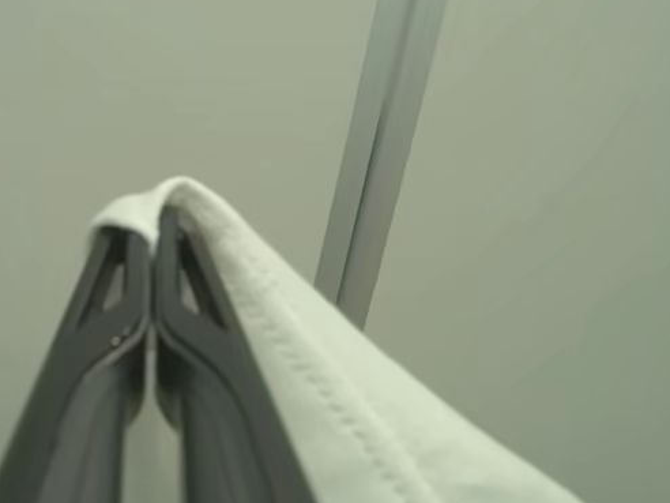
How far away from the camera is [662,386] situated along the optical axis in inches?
26.14

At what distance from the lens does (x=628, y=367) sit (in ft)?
2.111

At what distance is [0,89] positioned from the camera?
0.368 m

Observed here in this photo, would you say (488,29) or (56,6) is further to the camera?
(488,29)

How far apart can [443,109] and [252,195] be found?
14.9 cm

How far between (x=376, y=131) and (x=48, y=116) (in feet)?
0.751

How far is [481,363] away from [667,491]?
0.803 feet

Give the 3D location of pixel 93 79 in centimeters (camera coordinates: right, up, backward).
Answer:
(-14.5, 10.6, -38.9)

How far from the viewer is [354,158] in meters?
0.494

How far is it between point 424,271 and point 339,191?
0.095 m

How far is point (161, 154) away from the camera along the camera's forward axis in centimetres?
42.1

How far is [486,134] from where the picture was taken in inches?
20.58

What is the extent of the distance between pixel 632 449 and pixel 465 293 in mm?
234

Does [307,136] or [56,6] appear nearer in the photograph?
[56,6]

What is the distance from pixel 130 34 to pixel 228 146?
97mm

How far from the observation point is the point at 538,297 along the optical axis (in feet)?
1.926

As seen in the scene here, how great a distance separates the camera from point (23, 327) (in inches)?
16.43

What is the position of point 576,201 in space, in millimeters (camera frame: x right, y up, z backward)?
(171, 39, -568)

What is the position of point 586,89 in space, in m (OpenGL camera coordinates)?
(0.175, 0.118, -0.547)

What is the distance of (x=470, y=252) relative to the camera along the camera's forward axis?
55.3 centimetres
